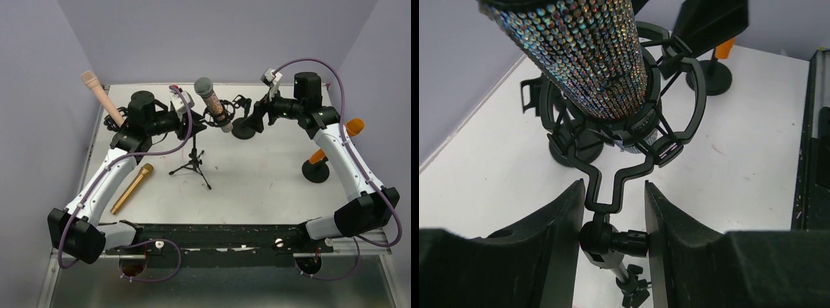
**Based on this photo, what's the distance between the stand at pixel (612, 238) and point (717, 129)?**
18.8 inches

**In this picture, how far from the camera is the cradle at pixel (699, 105)?**
5.5 inches

**I'm trying to figure out if the stand at pixel (612, 238) or point (583, 143) is closer to the camera. Which?**
The stand at pixel (612, 238)

**Depth comparison between point (578, 68) and point (717, 129): which is farther?**
Point (717, 129)

**For this image, determine the depth of point (569, 166).**
20.0 inches

**So how far away from us is point (766, 114) in this picture?**
21.9 inches

**Depth reading at point (774, 130)?**
21.0 inches

**How far from the camera would you say point (596, 91) is?**
4.0 inches

